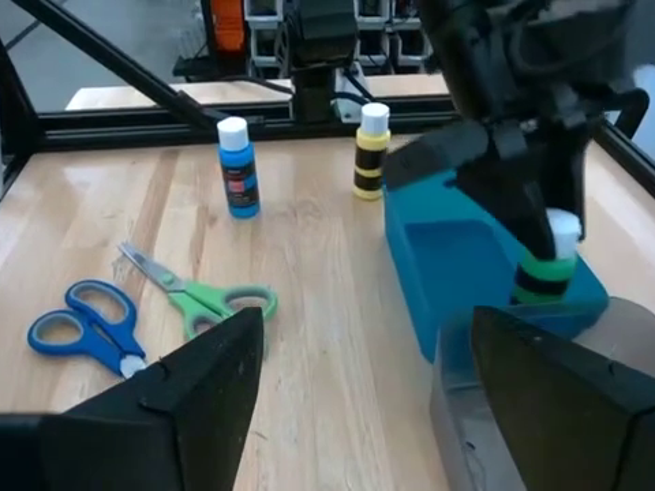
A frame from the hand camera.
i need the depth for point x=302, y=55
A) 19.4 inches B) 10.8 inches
A
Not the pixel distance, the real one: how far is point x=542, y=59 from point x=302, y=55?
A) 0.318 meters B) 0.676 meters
A
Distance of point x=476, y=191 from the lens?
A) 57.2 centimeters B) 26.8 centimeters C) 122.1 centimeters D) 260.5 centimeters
B
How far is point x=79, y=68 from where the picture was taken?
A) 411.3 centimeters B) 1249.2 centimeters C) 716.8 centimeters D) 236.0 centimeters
D
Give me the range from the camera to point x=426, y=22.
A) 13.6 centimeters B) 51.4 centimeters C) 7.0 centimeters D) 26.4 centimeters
D
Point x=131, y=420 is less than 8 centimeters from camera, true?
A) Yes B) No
A
